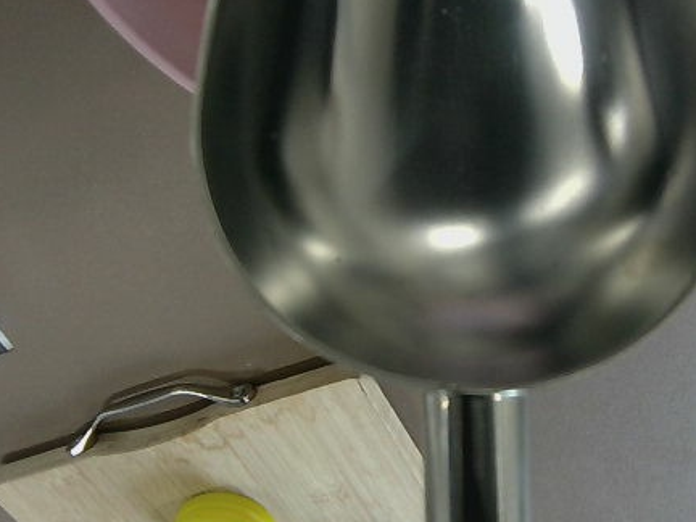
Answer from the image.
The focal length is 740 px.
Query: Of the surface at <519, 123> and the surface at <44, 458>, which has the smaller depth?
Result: surface at <519, 123>
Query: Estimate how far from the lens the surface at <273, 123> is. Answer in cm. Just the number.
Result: 12.3
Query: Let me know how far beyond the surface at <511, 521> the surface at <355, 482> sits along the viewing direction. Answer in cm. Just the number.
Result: 28.9
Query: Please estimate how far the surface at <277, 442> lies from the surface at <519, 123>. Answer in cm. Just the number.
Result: 30.9
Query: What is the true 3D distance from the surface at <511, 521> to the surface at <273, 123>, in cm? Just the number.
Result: 7.4
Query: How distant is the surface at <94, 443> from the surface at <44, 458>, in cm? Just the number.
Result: 3.5
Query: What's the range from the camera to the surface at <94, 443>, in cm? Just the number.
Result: 42.5
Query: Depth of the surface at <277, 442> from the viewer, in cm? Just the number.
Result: 39.5
